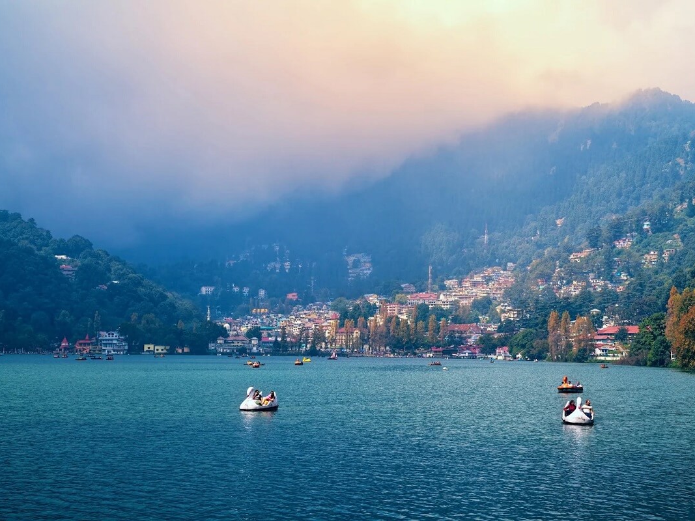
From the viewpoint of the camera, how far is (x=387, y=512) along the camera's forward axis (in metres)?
29.3

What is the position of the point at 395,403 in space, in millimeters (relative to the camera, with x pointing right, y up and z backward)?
(4280, -12892, -70631)

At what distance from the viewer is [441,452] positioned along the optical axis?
140ft

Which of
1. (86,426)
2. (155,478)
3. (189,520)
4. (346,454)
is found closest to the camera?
(189,520)

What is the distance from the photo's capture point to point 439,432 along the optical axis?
50.3 metres

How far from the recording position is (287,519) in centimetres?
2849

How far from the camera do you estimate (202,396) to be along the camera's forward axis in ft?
256

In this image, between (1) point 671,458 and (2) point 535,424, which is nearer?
(1) point 671,458

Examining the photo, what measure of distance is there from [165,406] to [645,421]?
38.2 metres

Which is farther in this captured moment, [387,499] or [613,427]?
[613,427]

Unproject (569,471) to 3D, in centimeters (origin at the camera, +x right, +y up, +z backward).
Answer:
(1053, -999, -3728)

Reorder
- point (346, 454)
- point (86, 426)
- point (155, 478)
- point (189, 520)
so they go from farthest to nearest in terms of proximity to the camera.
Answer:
1. point (86, 426)
2. point (346, 454)
3. point (155, 478)
4. point (189, 520)

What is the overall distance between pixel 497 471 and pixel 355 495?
8.41 metres

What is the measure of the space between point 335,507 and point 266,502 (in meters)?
2.90

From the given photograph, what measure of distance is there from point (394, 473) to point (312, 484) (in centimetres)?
442

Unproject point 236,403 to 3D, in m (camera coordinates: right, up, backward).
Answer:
(-9.99, -12.83, -70.11)

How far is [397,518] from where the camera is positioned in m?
28.6

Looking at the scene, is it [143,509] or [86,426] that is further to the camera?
[86,426]

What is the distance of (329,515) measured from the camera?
2901 centimetres

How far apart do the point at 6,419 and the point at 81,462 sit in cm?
1967

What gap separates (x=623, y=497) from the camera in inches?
1265

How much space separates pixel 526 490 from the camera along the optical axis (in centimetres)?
3324

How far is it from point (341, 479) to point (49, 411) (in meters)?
34.1
